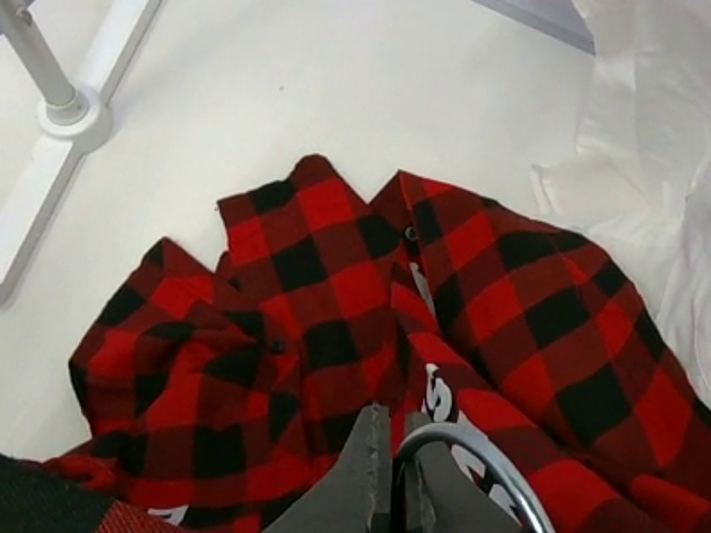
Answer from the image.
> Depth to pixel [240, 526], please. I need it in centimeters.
around 46.2 centimeters
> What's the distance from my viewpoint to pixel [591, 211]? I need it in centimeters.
around 60.6 centimeters
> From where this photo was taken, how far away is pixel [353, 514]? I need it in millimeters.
around 89 millimeters
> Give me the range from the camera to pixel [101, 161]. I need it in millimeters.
around 655 millimeters
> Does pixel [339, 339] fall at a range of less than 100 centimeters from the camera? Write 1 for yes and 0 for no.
1
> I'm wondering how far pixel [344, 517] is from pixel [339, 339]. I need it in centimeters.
around 45.3 centimeters
